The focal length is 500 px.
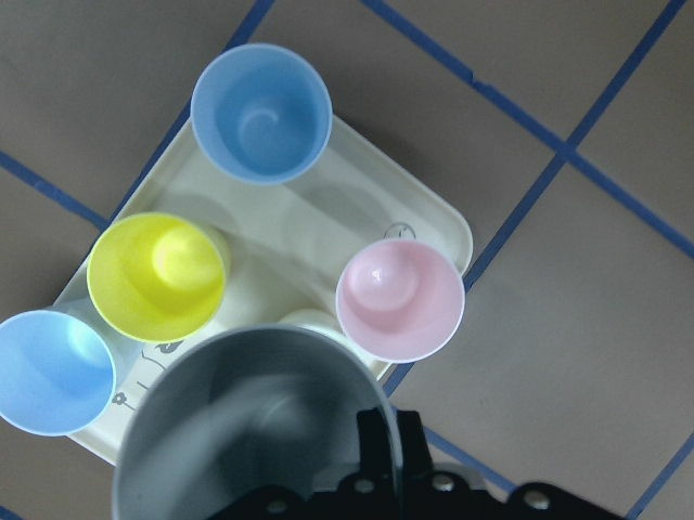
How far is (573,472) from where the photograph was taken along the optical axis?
15.58 inches

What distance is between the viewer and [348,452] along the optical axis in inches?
8.16

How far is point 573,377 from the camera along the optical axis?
1.261 feet

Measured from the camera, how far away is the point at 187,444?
7.11 inches

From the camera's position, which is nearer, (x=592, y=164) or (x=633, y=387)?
(x=592, y=164)

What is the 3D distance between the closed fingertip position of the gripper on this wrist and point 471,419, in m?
0.24

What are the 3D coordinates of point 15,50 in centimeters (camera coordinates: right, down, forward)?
(-21.9, -13.6, 32.5)

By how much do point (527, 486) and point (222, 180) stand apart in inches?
11.18

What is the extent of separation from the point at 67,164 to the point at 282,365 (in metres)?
0.24

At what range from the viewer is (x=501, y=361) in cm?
37.8

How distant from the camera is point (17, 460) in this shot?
0.36m

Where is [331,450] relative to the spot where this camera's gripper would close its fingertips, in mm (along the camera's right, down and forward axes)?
(-20, 22, 52)

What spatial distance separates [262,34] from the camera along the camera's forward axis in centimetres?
33.3

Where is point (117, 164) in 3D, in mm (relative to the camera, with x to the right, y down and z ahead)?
(-158, -64, 339)

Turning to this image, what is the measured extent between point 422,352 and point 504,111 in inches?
7.25

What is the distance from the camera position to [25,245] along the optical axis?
34.2 centimetres

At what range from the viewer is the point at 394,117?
13.62 inches

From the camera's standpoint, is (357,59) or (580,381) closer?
(357,59)

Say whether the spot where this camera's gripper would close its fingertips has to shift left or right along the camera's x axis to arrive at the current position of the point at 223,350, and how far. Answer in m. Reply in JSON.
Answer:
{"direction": "left", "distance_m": 0.057}

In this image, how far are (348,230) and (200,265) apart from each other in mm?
102

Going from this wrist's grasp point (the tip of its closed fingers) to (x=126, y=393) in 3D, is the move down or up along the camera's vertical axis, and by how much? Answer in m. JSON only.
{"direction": "down", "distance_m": 0.039}

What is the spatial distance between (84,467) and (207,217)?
0.682 feet

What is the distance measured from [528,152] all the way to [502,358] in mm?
153

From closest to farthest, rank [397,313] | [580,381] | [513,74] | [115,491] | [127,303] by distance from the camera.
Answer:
[115,491] → [127,303] → [397,313] → [513,74] → [580,381]

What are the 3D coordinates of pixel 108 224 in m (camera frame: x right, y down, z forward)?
(-0.167, -0.024, 0.345)

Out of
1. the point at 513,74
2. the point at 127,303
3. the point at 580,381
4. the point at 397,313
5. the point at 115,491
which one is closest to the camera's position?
the point at 115,491

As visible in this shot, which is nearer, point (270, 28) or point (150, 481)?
point (150, 481)
